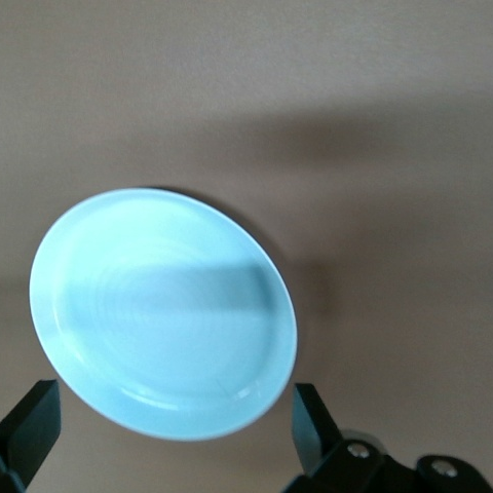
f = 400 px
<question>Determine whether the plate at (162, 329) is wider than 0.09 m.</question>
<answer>Yes</answer>
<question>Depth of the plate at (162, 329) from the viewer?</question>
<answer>Close to 0.283 m.</answer>
